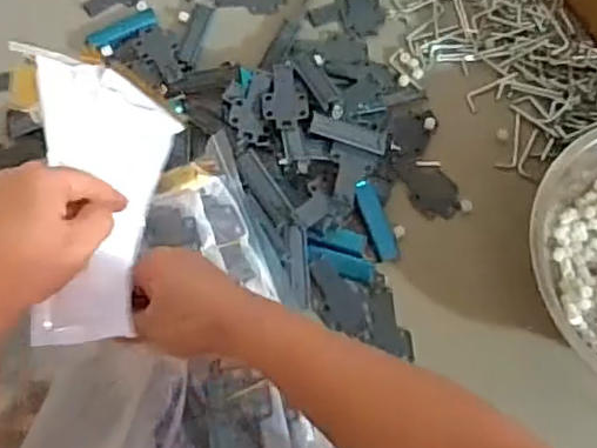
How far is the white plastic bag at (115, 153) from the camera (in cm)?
48.5
